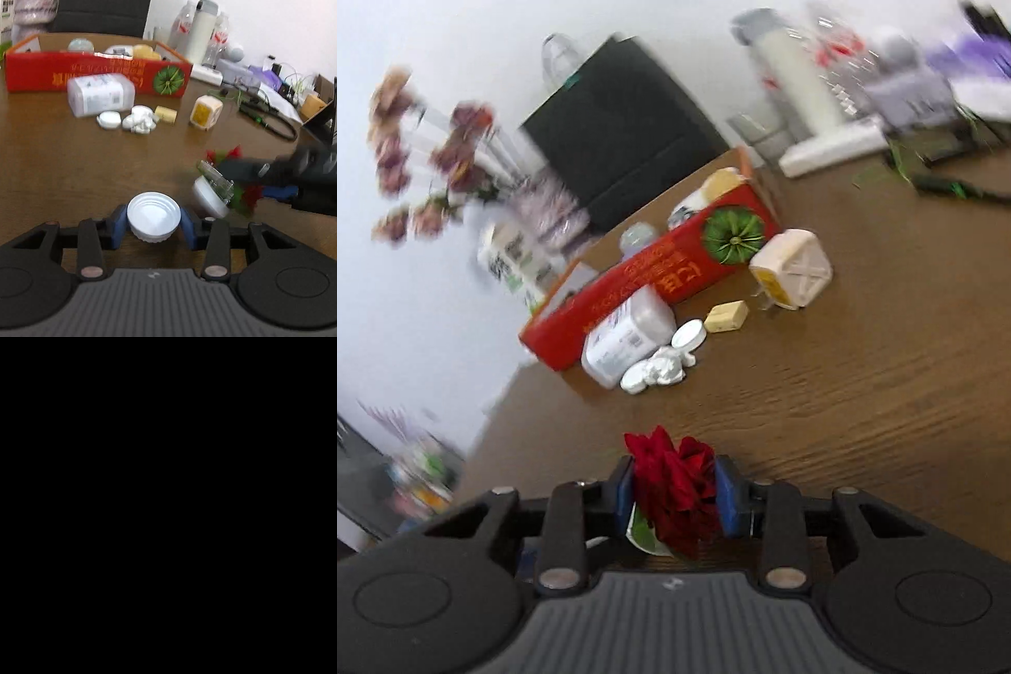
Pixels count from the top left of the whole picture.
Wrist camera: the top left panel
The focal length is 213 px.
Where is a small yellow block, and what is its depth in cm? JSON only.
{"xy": [166, 114], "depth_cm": 30.2}
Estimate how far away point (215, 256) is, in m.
0.069
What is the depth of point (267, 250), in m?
0.067
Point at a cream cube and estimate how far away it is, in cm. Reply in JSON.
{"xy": [206, 111], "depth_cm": 29.9}
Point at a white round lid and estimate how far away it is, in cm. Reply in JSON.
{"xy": [109, 120], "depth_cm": 25.6}
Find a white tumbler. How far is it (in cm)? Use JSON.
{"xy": [199, 30], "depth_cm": 51.5}
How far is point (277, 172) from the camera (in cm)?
11.2
